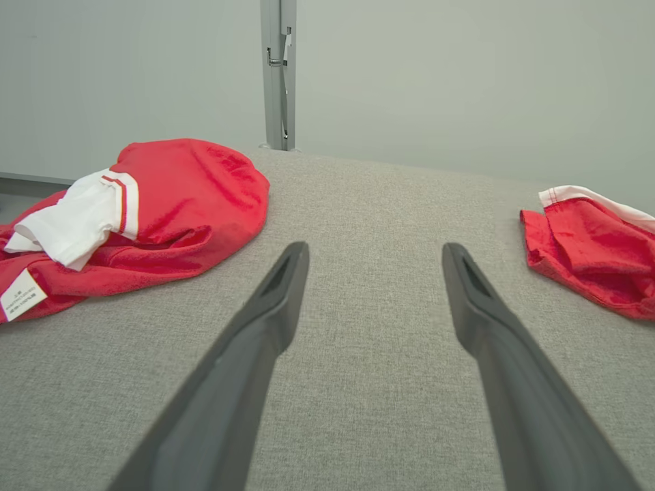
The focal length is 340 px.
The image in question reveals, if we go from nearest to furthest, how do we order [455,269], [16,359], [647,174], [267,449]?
[455,269] < [267,449] < [16,359] < [647,174]

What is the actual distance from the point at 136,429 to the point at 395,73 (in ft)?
2.235

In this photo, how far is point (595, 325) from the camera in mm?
239

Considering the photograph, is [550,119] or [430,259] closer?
[430,259]

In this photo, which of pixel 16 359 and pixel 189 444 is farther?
pixel 16 359

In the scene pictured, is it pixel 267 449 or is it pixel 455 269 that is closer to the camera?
pixel 455 269

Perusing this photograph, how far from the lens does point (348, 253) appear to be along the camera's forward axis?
290 mm

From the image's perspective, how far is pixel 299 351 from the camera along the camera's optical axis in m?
0.224

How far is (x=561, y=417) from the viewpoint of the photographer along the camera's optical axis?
0.168 ft

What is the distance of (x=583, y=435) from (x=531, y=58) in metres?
0.760

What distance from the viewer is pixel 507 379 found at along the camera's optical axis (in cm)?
6.0

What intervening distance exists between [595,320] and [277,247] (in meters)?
0.268

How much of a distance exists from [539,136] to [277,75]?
1.891 feet

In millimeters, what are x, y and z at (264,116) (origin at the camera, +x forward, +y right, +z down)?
(727, -135, -278)

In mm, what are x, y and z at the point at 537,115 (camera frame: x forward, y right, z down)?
(651, 446, -277)

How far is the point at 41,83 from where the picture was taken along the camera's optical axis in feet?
2.409

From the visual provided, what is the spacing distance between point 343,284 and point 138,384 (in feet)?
0.479

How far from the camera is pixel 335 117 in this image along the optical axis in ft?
2.356

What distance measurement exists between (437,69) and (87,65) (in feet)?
2.334

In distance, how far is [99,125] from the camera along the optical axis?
0.779 m

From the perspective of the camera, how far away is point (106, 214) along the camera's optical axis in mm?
263

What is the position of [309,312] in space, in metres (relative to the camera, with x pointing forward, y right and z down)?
(0.245, -0.012, 0.049)

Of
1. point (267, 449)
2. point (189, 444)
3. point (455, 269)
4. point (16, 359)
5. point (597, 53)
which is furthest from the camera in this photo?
point (597, 53)
